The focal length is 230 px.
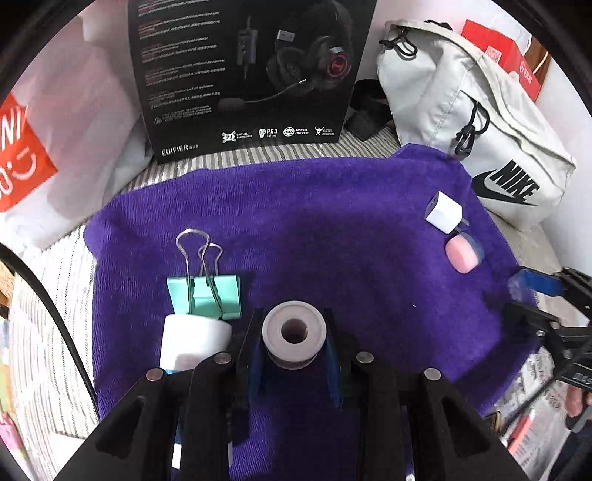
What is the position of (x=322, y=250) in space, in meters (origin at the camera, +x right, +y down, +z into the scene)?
(0.021, -0.005, 0.158)

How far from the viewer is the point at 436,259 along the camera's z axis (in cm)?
16.6

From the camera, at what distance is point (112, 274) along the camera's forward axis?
10.4 centimetres

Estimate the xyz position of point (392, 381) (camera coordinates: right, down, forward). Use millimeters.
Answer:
(34, 42, 63)

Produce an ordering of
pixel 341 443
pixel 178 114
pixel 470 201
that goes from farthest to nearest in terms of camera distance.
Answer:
pixel 470 201 > pixel 178 114 > pixel 341 443

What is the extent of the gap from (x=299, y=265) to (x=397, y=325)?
0.078 meters

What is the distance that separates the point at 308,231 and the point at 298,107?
0.134 metres

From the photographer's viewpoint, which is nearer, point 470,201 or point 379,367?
point 379,367

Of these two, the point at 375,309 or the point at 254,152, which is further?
the point at 254,152

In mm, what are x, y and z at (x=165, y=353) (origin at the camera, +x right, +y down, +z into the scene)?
(-56, 43, 83)

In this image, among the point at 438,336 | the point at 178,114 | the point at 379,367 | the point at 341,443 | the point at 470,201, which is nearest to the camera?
the point at 379,367

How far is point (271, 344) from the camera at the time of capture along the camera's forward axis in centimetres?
9.5

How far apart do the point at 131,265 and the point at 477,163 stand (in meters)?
0.333

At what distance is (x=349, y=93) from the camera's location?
0.187 m

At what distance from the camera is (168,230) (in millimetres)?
140

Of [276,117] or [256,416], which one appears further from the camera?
[276,117]

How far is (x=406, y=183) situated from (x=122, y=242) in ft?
0.771

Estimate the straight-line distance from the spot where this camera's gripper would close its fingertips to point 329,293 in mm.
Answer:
29

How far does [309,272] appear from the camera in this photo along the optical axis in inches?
5.83

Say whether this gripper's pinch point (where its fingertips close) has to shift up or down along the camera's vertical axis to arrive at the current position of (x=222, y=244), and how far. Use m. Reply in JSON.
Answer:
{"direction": "up", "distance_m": 0.043}

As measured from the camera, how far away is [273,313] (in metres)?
0.102

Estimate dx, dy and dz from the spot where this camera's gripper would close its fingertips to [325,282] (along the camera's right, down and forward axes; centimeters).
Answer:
(2.2, -1.8, 1.5)

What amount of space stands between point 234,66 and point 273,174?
4.29 inches

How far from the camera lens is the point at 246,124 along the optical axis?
193 millimetres

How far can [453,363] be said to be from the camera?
122 millimetres

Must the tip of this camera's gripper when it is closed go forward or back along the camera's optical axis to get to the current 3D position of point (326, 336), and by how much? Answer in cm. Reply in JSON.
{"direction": "back", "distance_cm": 3.2}

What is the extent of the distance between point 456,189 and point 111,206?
311mm
